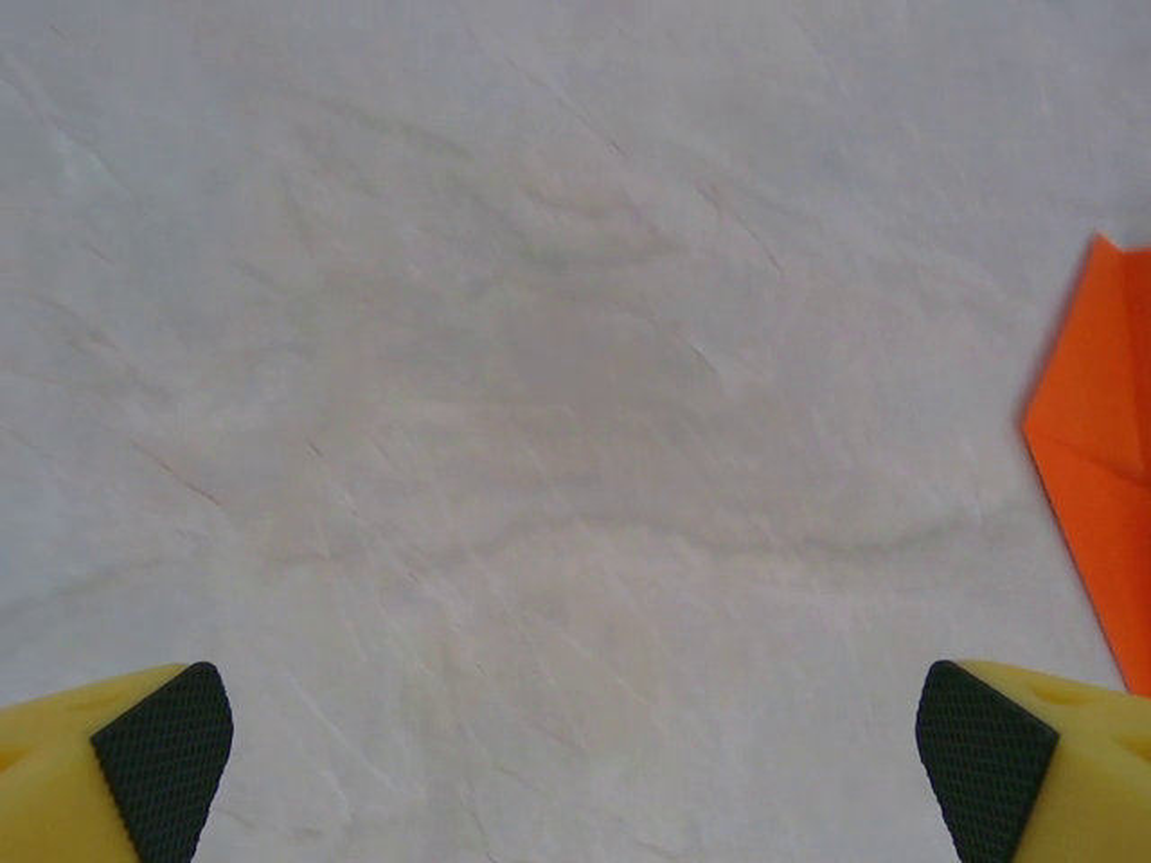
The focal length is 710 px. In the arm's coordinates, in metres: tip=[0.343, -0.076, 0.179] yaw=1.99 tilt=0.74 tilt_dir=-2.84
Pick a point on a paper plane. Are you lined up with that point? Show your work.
Paper plane: at (1101, 459)
Spot straight below the gripper: (520, 661)
Gap right in the image ~ 0.229 m
Gap up in the image ~ 0.073 m
Image right, in the arm's axes = (cos(yaw), sin(yaw)) = (cos(1.99), sin(1.99)) = (-0.407, 0.913)
Image up, in the arm's axes = (-sin(yaw), cos(yaw)) = (-0.913, -0.407)
Move = gap right * image right + gap up * image up = 0.229 * (-0.407, 0.913) + 0.073 * (-0.913, -0.407) = (-0.160, 0.179) m
New position = tip + move = (0.343, -0.076) + (-0.160, 0.179) = (0.183, 0.103) m
Length of the move = sqrt((-0.160)**2 + 0.179**2) = 0.240 m
Lined up (within 0.02 m)? 0.240 >= 0.02, so no
